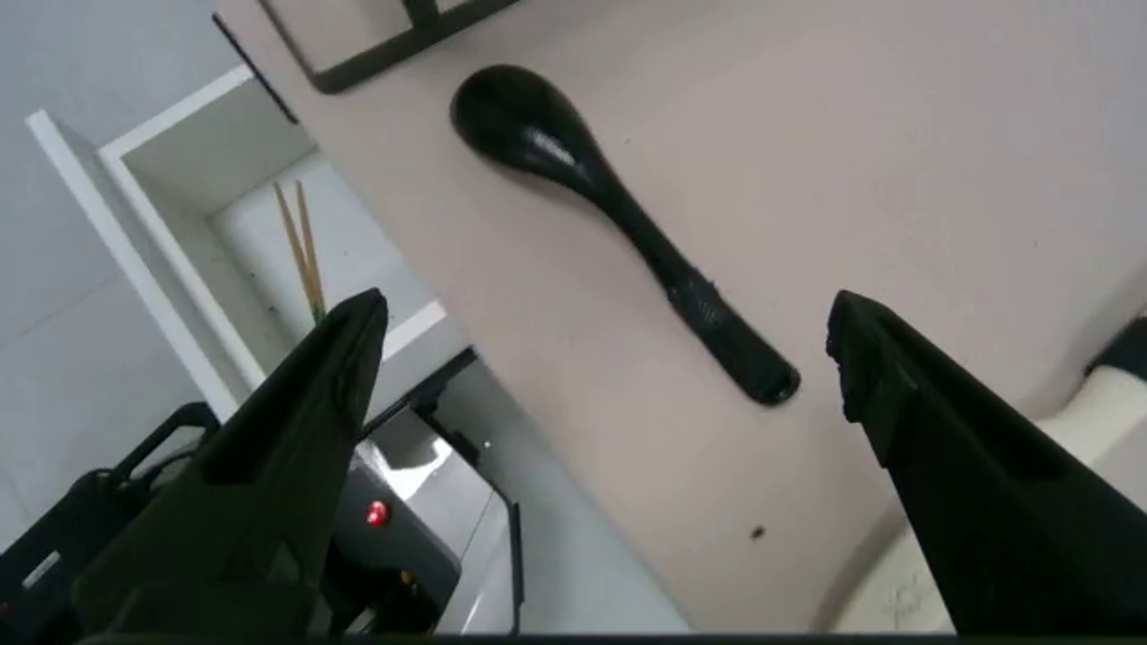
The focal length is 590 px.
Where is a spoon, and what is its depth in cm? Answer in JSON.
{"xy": [628, 224], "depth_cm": 19.1}
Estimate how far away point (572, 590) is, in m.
0.86
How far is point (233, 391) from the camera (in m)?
0.45
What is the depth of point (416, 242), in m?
0.20
